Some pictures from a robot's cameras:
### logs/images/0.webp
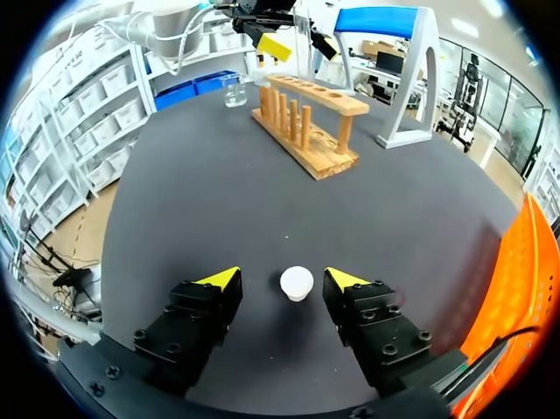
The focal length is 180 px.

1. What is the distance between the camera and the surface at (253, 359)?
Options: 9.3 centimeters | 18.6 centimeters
9.3 centimeters
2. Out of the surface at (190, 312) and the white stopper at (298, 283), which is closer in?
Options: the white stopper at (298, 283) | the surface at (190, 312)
the surface at (190, 312)
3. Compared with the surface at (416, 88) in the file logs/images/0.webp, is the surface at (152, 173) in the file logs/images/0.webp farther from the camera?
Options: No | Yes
No
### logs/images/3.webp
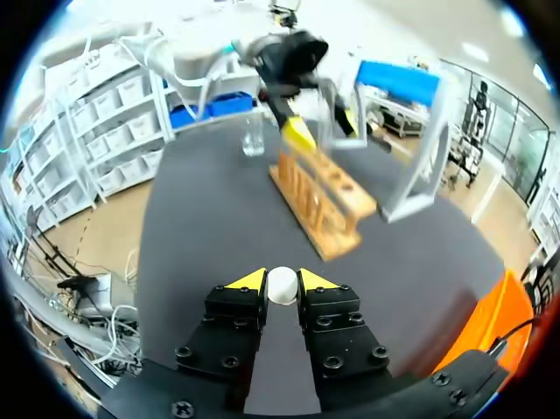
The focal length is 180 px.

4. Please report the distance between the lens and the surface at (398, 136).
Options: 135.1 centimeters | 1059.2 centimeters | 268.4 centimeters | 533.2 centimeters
268.4 centimeters
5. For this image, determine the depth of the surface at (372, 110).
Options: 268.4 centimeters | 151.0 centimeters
268.4 centimeters
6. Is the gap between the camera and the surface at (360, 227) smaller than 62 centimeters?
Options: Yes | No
Yes
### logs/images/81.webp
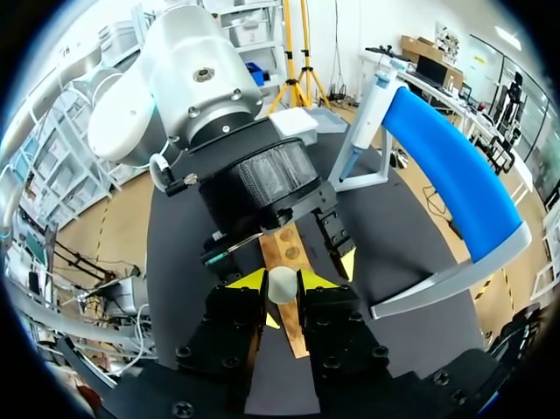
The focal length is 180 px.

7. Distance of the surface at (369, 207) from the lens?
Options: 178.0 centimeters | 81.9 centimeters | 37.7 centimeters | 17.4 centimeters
37.7 centimeters
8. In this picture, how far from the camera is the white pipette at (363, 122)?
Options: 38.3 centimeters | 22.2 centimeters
22.2 centimeters
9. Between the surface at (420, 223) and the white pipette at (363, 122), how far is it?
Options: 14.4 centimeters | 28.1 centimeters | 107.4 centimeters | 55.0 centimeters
28.1 centimeters
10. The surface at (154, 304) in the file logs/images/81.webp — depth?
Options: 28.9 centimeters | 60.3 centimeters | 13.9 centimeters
28.9 centimeters
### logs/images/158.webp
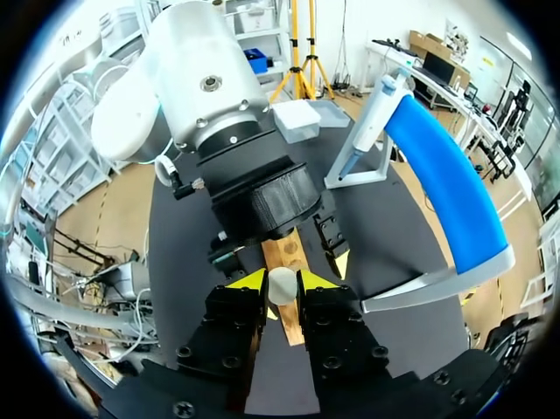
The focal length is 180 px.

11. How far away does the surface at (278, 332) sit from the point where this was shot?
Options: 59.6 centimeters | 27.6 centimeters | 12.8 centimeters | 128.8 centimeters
27.6 centimeters
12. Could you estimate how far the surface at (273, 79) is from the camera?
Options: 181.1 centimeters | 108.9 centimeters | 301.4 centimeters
181.1 centimeters
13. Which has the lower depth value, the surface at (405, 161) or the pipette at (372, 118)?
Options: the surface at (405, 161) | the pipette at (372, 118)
the pipette at (372, 118)
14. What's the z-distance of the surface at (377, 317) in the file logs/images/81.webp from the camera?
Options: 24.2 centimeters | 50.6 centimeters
24.2 centimeters
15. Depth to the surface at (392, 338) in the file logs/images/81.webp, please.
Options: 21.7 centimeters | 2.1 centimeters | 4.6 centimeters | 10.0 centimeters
21.7 centimeters
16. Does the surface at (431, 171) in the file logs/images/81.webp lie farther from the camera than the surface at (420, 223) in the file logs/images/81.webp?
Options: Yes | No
No
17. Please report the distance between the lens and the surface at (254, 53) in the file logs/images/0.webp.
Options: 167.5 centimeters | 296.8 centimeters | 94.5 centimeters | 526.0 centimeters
167.5 centimeters
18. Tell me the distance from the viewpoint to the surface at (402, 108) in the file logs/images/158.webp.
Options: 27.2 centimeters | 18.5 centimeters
18.5 centimeters
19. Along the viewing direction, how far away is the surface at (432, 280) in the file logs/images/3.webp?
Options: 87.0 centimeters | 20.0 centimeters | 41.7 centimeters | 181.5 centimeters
20.0 centimeters
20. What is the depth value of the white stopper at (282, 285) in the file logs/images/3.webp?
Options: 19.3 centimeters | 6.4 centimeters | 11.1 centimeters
11.1 centimeters
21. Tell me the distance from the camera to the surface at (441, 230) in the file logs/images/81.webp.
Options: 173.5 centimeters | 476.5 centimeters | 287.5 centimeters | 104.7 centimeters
104.7 centimeters
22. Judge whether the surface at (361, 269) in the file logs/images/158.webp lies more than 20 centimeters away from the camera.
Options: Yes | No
Yes
